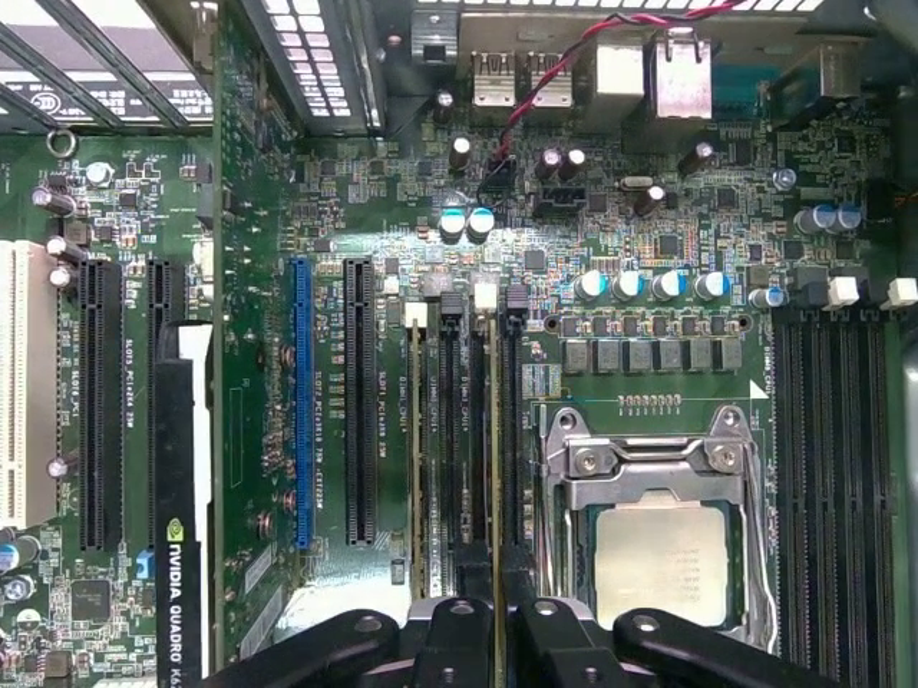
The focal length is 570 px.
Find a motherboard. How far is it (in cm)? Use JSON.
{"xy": [360, 215], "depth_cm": 18.7}
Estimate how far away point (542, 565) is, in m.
0.185
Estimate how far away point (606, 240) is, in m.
0.191
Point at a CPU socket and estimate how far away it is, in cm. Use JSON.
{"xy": [660, 545], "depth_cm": 18.2}
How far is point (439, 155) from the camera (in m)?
0.189
